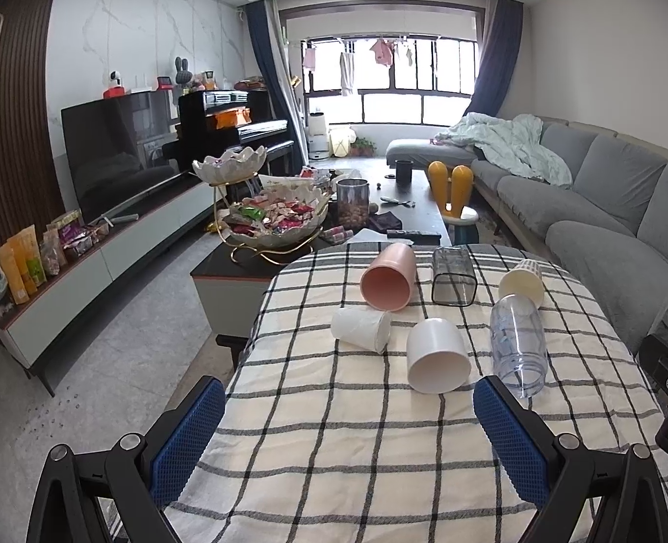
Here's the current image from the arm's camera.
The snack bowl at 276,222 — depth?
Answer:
75.4 centimetres, roughly.
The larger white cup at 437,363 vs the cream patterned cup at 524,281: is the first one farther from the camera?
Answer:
Nope
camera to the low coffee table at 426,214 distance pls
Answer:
Approximately 101.1 centimetres.
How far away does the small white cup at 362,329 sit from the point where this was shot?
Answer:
The depth is 34.4 centimetres.
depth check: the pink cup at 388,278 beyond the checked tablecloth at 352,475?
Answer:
Yep
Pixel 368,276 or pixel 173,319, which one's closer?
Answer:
Pixel 368,276 is the nearer one.
